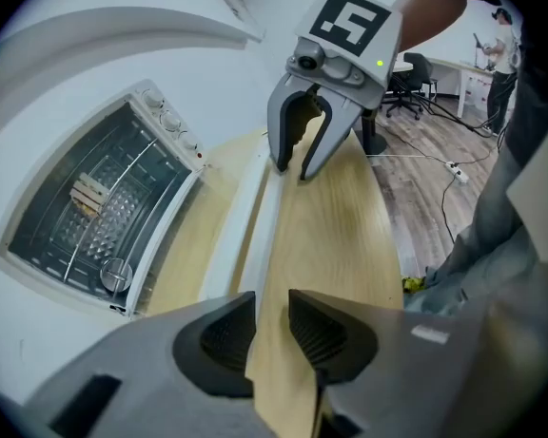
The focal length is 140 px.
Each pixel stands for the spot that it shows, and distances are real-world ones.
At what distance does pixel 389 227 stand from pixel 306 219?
85 millimetres

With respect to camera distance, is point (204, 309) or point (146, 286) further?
point (146, 286)

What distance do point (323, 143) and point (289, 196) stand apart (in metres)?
0.076

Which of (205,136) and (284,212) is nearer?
(284,212)

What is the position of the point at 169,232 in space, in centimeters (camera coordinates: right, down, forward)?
(-21.8, 2.7, 25.8)

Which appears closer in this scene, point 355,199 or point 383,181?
point 355,199

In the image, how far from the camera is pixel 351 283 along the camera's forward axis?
10.6 centimetres

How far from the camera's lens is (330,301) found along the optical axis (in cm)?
8.1

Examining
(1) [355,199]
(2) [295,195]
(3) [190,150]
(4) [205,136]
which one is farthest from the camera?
(4) [205,136]

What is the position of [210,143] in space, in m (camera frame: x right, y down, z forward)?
(-0.367, -0.446, 0.747)

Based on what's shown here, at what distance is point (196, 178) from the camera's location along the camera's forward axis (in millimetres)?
307

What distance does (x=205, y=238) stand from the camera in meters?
0.208

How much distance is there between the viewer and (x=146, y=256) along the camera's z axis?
0.660ft

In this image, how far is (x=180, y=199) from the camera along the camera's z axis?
0.885ft

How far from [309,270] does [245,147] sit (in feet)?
1.140

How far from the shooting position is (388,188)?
102.9 centimetres

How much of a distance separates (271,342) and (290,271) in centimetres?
6.7

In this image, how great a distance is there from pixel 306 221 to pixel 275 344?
123 millimetres

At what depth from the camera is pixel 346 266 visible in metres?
0.116

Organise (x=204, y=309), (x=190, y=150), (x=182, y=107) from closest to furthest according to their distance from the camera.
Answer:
(x=204, y=309) < (x=190, y=150) < (x=182, y=107)

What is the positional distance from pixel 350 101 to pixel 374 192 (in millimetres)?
99

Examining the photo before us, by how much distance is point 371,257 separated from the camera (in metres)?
0.112

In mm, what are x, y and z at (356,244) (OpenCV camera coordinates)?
(77, 23, 123)
